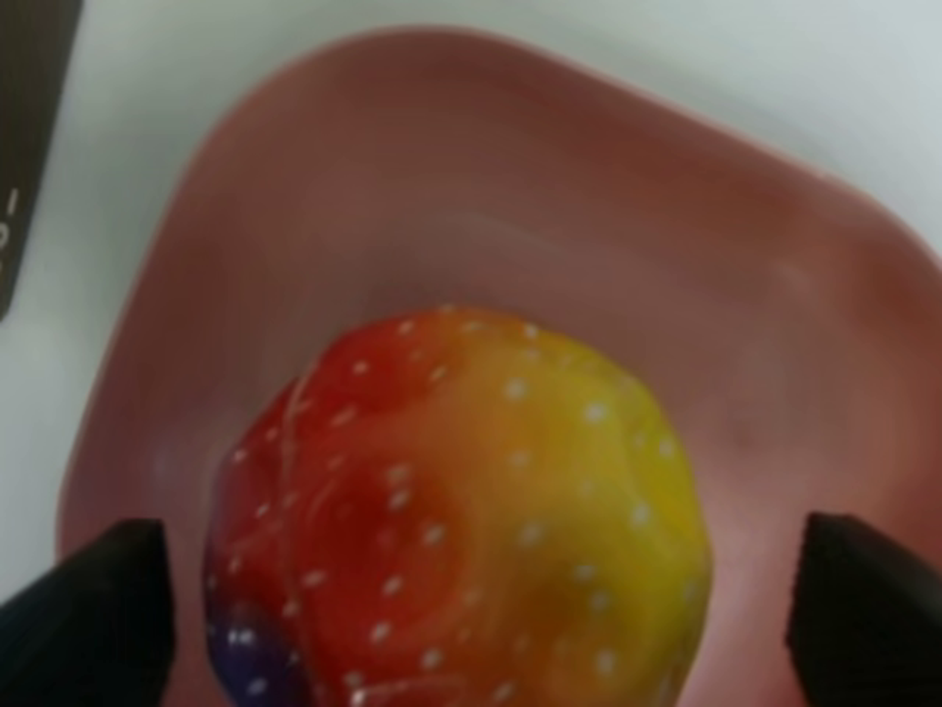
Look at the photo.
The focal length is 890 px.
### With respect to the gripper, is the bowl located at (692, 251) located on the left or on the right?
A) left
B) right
B

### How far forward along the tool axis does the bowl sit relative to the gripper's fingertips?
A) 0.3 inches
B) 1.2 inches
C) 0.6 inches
B

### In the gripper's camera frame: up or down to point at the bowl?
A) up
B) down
A

